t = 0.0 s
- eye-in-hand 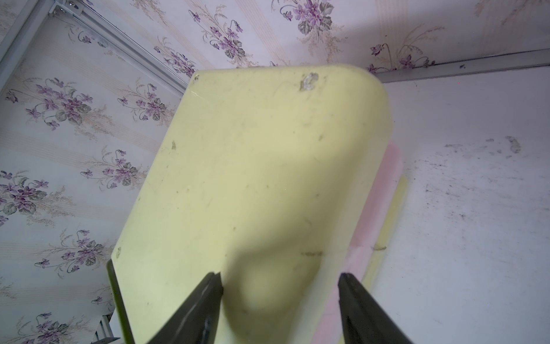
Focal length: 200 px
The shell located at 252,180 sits eleven centimetres from the camera.
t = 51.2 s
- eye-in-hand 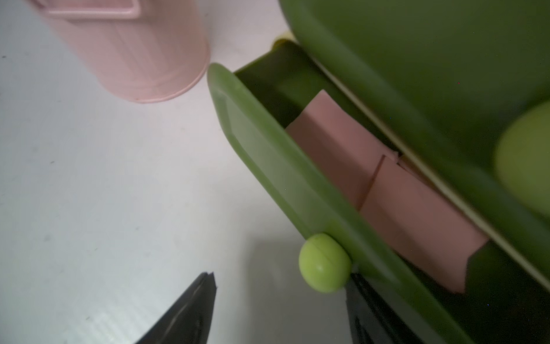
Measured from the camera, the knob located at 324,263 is eight centimetres away.
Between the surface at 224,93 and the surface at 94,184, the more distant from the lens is the surface at 94,184.
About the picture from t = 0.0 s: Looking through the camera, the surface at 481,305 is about twenty centimetres away.
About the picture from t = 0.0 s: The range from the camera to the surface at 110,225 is sixty centimetres.
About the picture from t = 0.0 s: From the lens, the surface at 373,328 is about seven centimetres away.
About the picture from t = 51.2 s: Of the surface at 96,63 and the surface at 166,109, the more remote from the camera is the surface at 166,109.
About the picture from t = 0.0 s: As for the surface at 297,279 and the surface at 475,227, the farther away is the surface at 475,227.
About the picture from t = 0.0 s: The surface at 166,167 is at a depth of eighteen centimetres.
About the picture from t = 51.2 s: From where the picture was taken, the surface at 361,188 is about thirteen centimetres away.
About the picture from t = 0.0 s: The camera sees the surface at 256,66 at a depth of forty-seven centimetres.
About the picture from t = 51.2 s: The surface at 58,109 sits fourteen centimetres from the camera.
